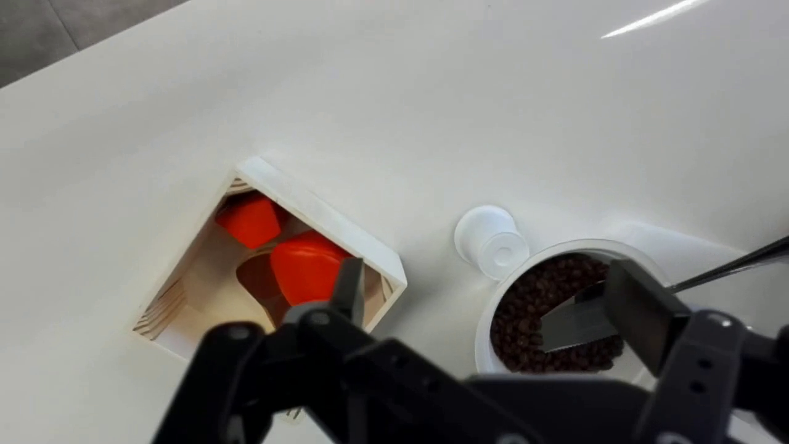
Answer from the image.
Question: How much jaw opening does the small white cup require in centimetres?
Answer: approx. 4.8 cm

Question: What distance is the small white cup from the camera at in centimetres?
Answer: approx. 31.2 cm

